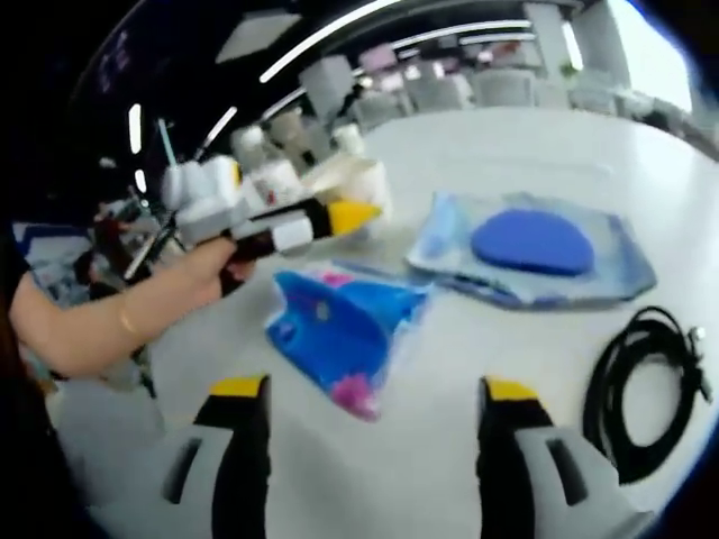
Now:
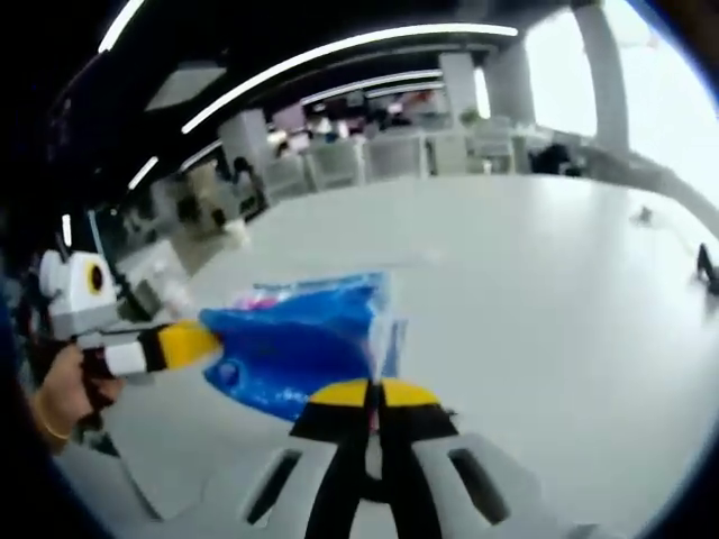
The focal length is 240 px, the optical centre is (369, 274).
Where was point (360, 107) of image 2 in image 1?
[454, 48]
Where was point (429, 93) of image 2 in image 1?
[518, 44]
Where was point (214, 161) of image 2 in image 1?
[298, 108]
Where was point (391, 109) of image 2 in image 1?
[481, 57]
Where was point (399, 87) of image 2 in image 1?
[487, 35]
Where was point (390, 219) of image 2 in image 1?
[537, 131]
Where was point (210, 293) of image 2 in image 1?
hidden
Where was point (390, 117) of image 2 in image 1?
[480, 65]
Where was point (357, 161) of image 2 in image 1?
[460, 99]
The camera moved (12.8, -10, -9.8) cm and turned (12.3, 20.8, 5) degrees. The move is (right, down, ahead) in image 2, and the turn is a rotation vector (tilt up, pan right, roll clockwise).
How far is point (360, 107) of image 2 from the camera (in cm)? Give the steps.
Same point in image 1: (454, 48)
Lens distortion: too large to triangulate
Depth by eye: about 263.9 cm
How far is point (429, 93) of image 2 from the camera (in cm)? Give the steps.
Same point in image 1: (518, 44)
Lens distortion: too large to triangulate
Depth by eye: about 419.4 cm
